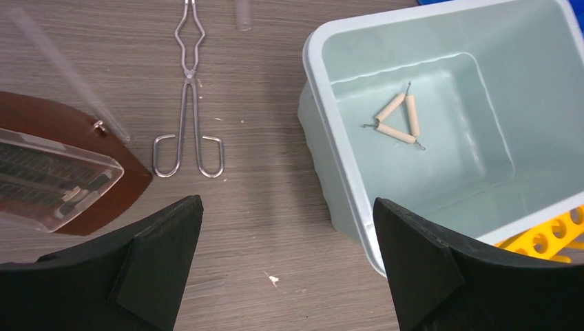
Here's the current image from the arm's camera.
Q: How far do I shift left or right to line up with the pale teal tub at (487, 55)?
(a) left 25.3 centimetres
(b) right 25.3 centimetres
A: (b) right 25.3 centimetres
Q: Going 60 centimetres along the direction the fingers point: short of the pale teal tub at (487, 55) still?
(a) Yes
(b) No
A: (b) No
